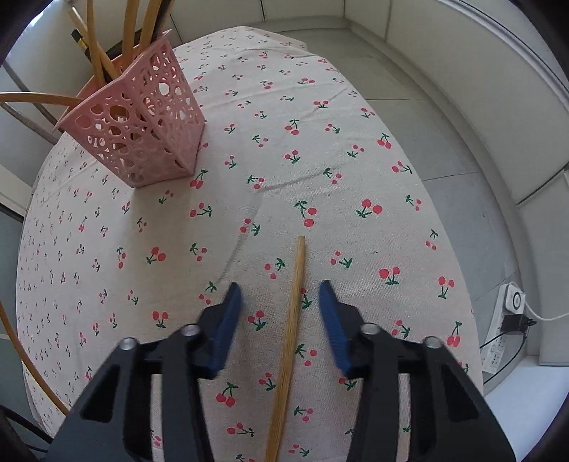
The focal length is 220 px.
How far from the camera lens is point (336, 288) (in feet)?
0.399

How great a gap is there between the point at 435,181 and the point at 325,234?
45.5 centimetres

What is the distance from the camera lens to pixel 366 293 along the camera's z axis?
0.118 meters

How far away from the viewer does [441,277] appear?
4.45 inches

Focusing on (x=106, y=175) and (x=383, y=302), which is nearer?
(x=383, y=302)

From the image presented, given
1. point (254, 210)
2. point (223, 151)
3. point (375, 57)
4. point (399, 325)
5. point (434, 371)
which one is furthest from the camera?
point (375, 57)

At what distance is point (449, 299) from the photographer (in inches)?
4.23

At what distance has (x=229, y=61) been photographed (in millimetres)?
204

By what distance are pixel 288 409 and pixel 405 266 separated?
113 mm

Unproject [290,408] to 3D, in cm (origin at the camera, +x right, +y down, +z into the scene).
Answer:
(0.6, 10.3, 10.0)

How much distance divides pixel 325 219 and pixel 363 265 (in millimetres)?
37

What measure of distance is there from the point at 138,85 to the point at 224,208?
0.099 m

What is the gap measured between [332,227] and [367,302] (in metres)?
0.051

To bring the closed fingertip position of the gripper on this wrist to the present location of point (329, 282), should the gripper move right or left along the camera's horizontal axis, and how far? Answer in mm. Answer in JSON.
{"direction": "right", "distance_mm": 27}

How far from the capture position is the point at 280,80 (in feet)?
0.621

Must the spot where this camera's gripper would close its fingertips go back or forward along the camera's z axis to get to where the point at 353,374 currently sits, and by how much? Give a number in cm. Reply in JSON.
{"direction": "back", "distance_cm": 6.5}

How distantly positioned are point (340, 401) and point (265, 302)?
0.257ft

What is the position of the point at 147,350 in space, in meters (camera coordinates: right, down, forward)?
(-0.055, 0.048, 0.069)

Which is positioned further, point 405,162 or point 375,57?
point 375,57

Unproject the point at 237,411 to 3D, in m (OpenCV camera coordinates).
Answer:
(-0.027, 0.110, 0.102)

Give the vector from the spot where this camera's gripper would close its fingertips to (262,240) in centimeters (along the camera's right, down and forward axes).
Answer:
(-1.2, -3.3, 0.7)

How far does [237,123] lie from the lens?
6.76 inches

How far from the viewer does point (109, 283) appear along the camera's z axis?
0.453 ft

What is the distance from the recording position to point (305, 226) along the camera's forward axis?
0.136 meters

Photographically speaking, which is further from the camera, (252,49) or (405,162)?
(252,49)

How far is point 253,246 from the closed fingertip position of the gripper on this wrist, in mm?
35

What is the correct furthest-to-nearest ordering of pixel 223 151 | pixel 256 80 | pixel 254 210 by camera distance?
pixel 256 80 → pixel 223 151 → pixel 254 210
